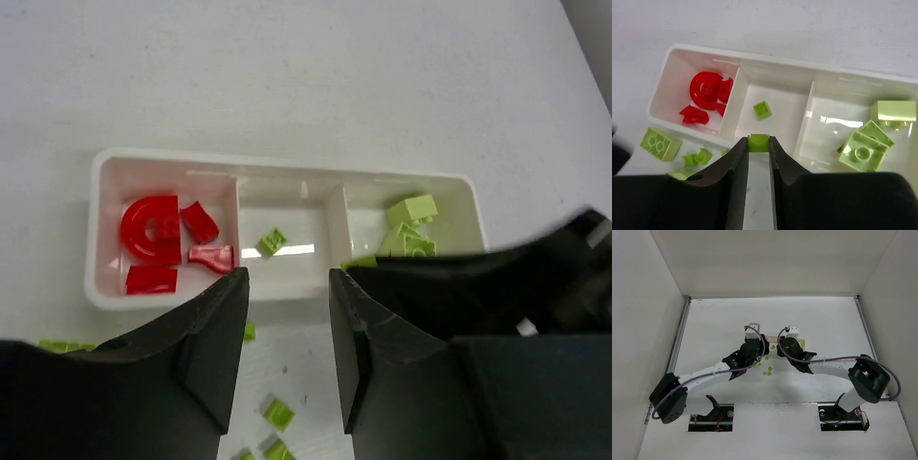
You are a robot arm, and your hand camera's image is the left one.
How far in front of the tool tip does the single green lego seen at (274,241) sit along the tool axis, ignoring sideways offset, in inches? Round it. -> 4 inches.
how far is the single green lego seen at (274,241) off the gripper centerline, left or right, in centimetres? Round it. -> Left 2 centimetres.
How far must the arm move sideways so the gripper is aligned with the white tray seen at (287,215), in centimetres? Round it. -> Left 1 centimetre.
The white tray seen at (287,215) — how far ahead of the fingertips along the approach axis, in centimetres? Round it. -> 13 centimetres.
